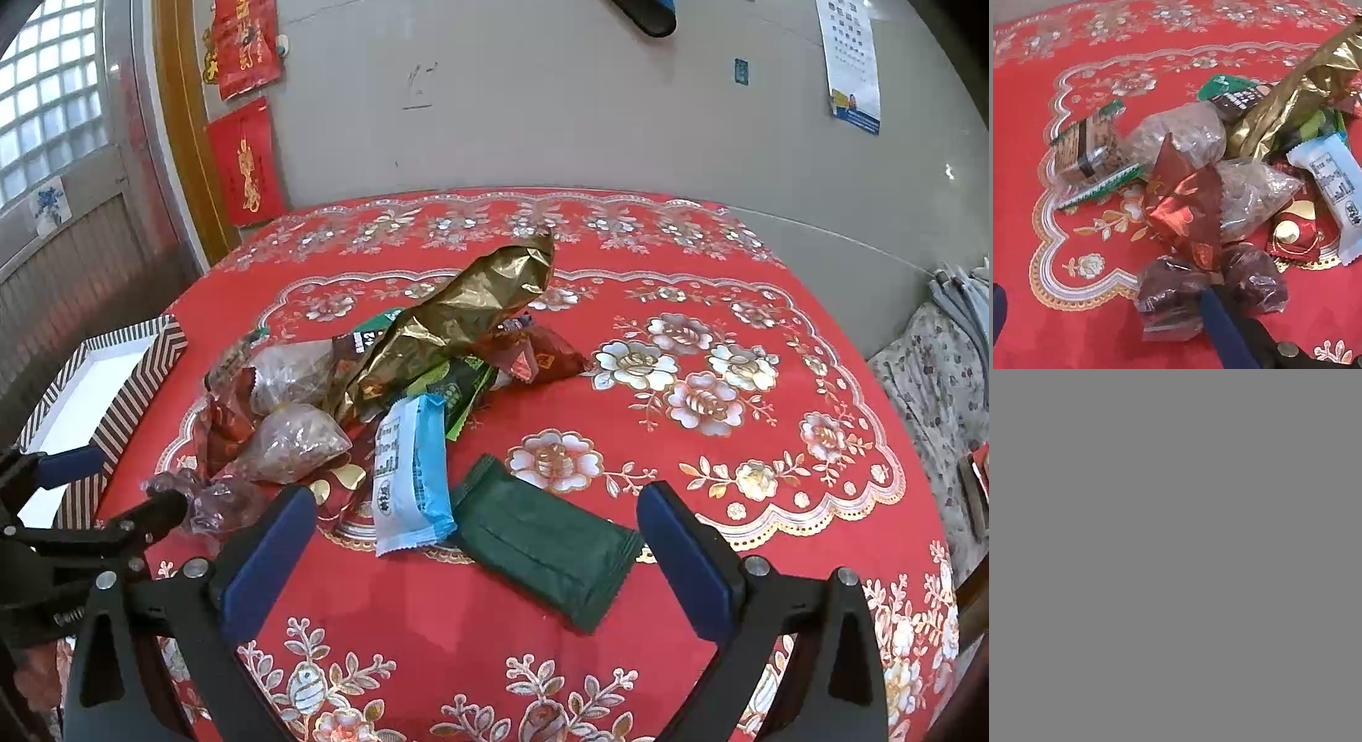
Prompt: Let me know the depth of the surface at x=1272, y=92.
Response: Approximately 8.1 inches.

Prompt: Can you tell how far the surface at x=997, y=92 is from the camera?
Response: It's about 12.2 inches away.

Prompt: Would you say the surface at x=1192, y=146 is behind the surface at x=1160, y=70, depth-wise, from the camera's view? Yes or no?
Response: no

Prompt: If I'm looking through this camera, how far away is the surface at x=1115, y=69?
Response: About 12.4 inches from the camera.

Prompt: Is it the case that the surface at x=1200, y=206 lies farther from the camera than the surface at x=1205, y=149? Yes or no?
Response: no

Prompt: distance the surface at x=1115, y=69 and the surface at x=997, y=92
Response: roughly 5.8 inches

